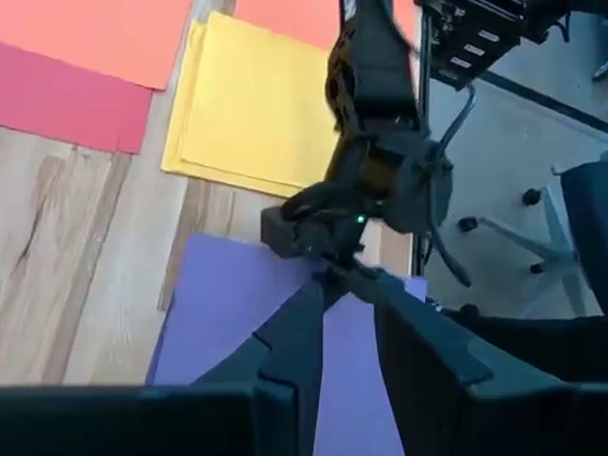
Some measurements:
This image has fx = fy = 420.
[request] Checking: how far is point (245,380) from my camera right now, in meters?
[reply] 0.058 m
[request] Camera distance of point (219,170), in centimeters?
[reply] 53.3 cm
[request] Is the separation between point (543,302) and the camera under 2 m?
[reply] yes
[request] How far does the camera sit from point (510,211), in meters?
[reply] 1.781 m
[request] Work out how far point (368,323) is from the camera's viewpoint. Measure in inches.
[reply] 21.4 in
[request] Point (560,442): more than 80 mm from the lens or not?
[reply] no
